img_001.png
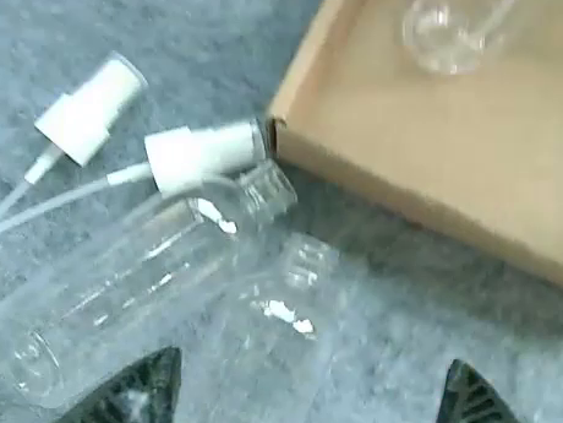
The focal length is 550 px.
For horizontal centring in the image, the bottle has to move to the right.
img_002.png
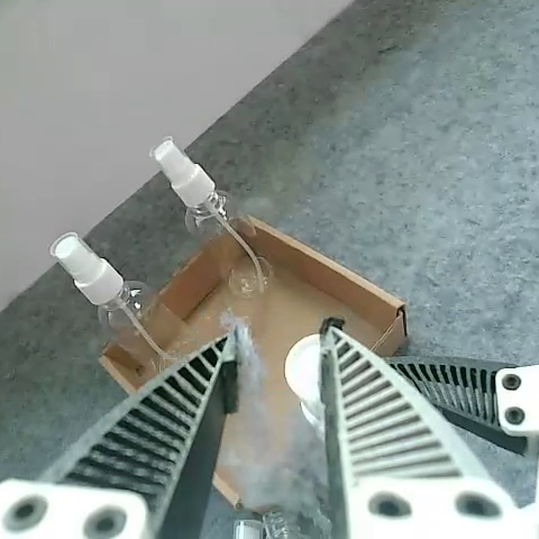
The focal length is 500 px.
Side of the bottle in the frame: left.
